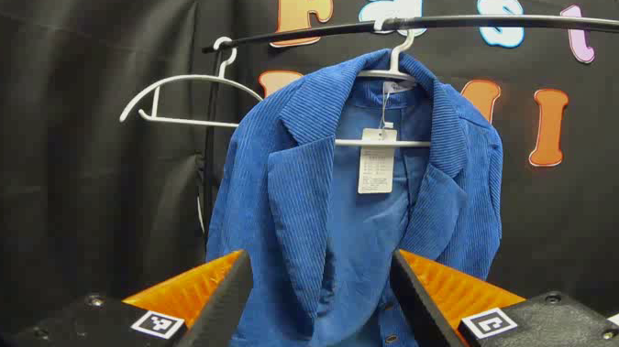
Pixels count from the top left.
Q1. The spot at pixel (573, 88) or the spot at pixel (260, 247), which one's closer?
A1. the spot at pixel (260, 247)

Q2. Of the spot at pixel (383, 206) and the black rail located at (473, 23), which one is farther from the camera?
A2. the spot at pixel (383, 206)

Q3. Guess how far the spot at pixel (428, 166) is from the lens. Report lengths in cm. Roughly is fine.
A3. roughly 34cm

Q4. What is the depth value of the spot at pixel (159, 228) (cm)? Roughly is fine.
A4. roughly 89cm

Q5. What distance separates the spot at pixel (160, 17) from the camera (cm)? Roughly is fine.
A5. roughly 74cm

